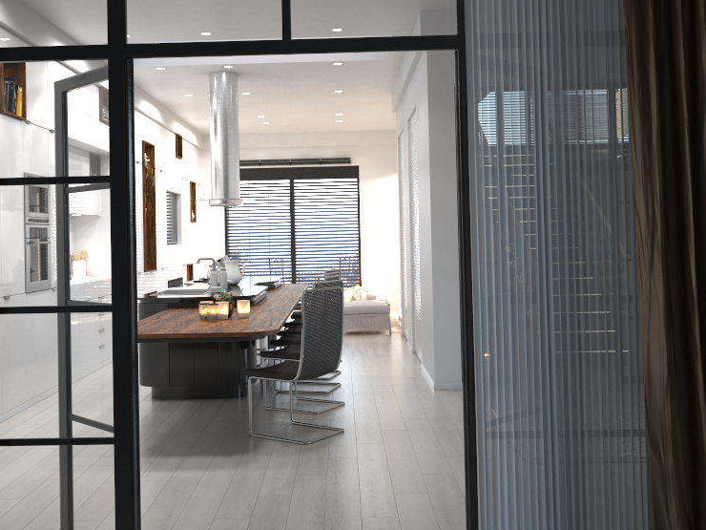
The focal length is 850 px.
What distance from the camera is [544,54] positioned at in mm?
3060

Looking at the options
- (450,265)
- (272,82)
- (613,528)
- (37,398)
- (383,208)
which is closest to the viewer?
(613,528)

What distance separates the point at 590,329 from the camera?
3.09 meters

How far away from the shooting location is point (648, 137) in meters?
2.96

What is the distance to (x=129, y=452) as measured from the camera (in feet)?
11.0

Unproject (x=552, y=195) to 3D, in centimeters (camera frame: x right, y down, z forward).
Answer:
(73, -25, 310)

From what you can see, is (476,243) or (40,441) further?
(40,441)

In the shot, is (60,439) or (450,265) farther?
(450,265)

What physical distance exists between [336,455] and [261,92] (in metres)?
7.01

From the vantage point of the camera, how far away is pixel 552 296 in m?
3.09

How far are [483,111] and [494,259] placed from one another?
0.54 metres

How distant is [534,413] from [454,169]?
15.2 ft

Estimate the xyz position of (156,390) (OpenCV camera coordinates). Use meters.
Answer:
(-1.69, 1.07, 7.29)

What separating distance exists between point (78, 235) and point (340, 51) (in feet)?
4.17

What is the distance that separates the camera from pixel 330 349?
5888 mm

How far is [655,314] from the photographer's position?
2.95m

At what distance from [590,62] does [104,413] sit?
7.51 feet

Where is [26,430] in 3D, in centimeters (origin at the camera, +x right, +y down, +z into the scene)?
(-130, 66, 335)

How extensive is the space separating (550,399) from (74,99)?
2163 millimetres

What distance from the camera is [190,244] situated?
14.6m

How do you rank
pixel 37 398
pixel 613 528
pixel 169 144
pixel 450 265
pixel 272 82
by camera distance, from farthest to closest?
pixel 169 144 > pixel 272 82 > pixel 450 265 > pixel 37 398 > pixel 613 528

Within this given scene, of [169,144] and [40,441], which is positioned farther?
[169,144]

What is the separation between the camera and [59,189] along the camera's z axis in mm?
3322
